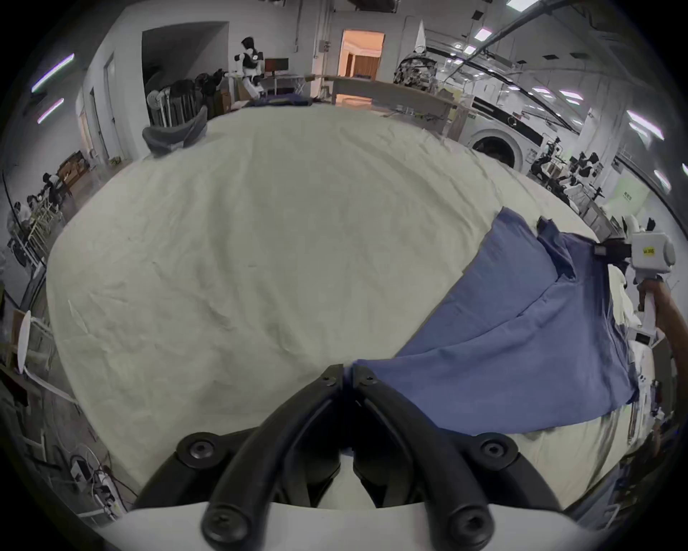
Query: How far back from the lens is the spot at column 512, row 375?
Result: The spot at column 512, row 375 has a depth from the camera of 13.3 cm.
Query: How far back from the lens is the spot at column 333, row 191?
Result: The spot at column 333, row 191 has a depth from the camera of 25.2 cm.
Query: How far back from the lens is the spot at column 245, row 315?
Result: The spot at column 245, row 315 has a depth from the camera of 14.7 cm.
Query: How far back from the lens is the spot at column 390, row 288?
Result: The spot at column 390, row 288 has a depth from the camera of 18.0 cm.
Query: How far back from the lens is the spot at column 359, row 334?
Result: The spot at column 359, row 334 has a depth from the camera of 15.2 cm.
